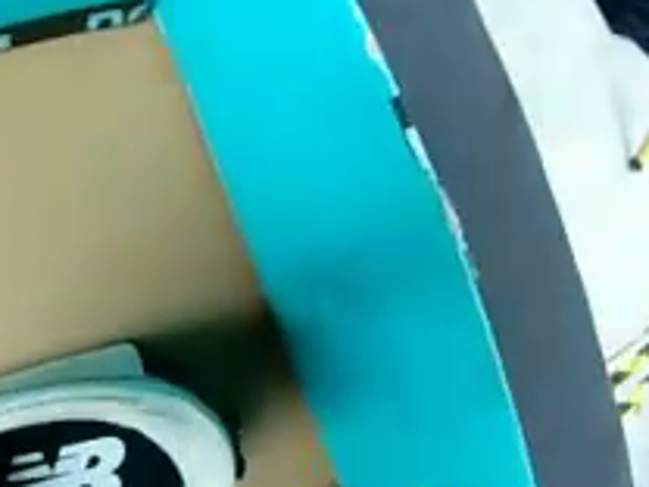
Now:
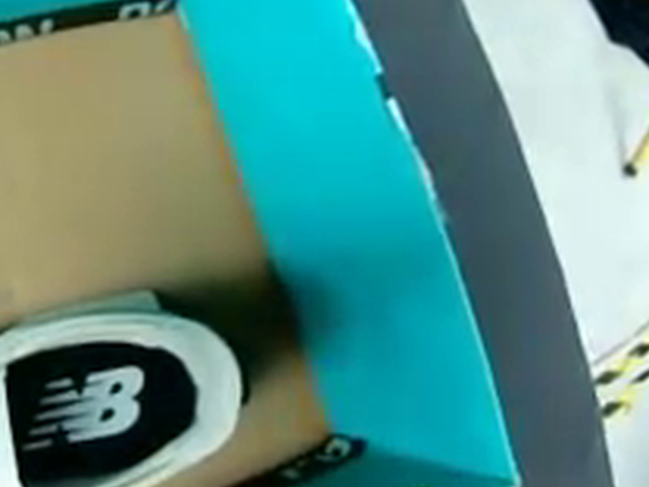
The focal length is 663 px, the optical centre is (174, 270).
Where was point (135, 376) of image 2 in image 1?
[115, 447]
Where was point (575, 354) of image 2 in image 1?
[600, 382]
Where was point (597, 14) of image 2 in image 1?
[597, 4]
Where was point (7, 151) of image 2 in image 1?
out of view
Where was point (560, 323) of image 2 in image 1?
[584, 349]
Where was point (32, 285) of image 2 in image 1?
out of view
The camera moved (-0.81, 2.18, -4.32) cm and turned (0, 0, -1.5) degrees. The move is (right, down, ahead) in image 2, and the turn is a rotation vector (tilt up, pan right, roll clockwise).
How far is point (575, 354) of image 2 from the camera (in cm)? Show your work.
Same point in image 1: (600, 382)
Lens distortion: too large to triangulate
Estimated depth ≈ 42.8 cm
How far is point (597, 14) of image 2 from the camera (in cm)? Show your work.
Same point in image 1: (597, 4)
Lens distortion: too large to triangulate
Estimated depth ≈ 155.6 cm
